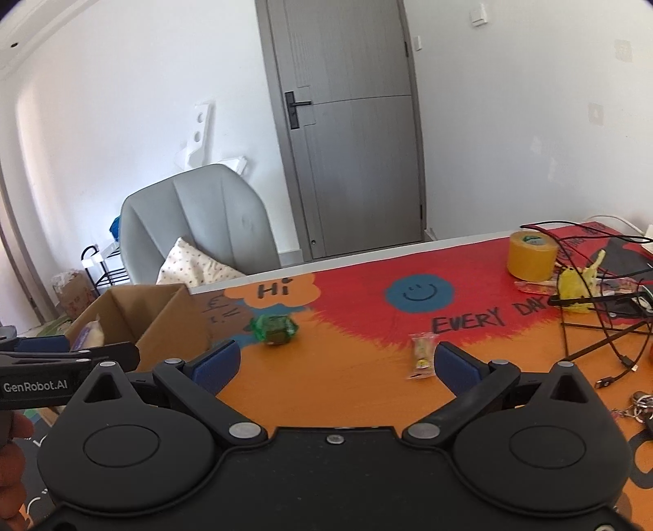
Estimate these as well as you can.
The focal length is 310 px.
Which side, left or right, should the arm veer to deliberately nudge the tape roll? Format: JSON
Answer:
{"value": "right"}
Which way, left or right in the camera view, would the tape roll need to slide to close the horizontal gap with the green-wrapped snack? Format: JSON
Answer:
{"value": "left"}
